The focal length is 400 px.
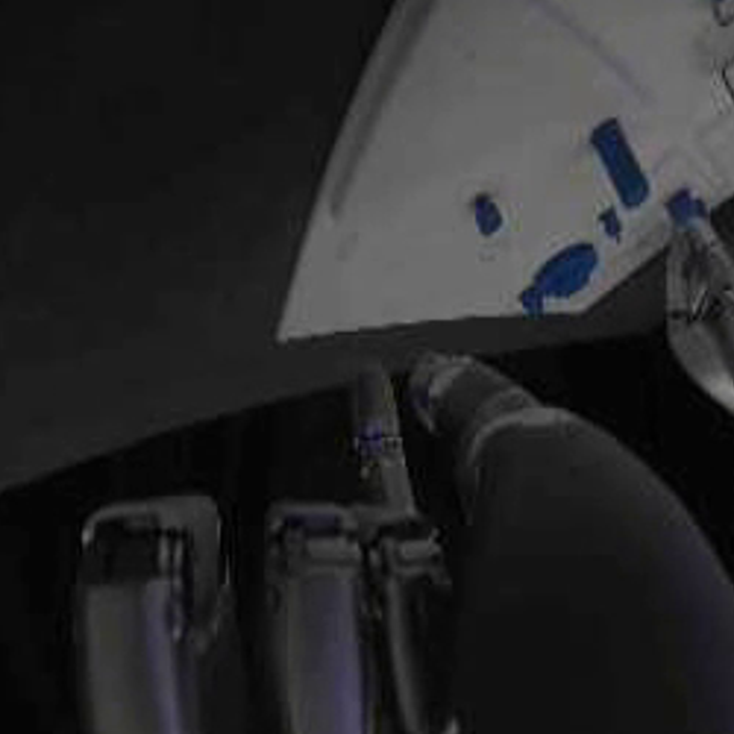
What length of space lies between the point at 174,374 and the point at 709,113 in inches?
14.53

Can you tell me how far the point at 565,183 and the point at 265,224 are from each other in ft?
0.529

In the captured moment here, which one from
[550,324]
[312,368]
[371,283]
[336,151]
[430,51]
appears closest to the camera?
[430,51]

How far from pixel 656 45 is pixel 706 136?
0.113m

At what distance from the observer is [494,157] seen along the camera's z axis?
6.76 inches

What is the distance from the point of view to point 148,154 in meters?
0.137

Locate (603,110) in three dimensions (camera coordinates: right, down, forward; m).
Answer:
(0.104, -0.105, 0.157)

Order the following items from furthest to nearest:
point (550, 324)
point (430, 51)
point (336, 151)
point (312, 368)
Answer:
1. point (550, 324)
2. point (312, 368)
3. point (336, 151)
4. point (430, 51)

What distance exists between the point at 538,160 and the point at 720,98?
13.3cm

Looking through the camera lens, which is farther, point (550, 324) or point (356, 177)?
point (550, 324)

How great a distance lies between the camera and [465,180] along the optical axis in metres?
0.182

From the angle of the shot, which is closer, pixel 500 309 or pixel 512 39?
pixel 512 39

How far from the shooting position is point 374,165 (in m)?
0.157

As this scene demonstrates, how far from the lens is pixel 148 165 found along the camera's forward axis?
5.52 inches

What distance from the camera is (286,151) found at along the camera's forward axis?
0.523 feet

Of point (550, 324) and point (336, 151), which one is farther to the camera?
point (550, 324)

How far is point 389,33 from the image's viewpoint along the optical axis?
125 millimetres

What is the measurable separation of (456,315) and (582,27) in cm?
23.1

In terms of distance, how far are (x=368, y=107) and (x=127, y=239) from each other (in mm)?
109

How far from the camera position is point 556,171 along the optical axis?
0.630 feet

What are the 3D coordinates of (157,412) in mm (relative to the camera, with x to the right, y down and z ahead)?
(-161, 21, 289)

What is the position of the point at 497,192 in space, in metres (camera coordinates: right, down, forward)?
(0.064, -0.075, 0.196)

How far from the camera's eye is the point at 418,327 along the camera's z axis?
34.7cm
